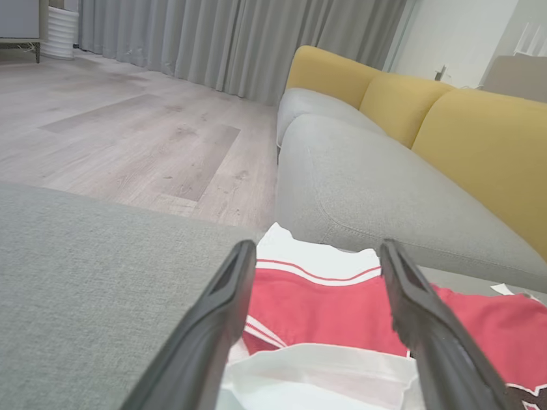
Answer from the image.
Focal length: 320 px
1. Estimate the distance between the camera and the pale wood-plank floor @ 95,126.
about 1.59 meters
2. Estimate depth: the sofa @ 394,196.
about 0.64 meters
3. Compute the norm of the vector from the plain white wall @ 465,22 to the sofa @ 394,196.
about 1.94 meters
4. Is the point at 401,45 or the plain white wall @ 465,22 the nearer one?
the plain white wall @ 465,22
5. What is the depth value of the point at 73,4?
about 3.18 meters
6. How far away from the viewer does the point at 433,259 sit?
about 0.52 meters
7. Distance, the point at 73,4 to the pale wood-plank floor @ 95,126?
about 2.40 meters
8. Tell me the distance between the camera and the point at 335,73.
about 2.58 meters
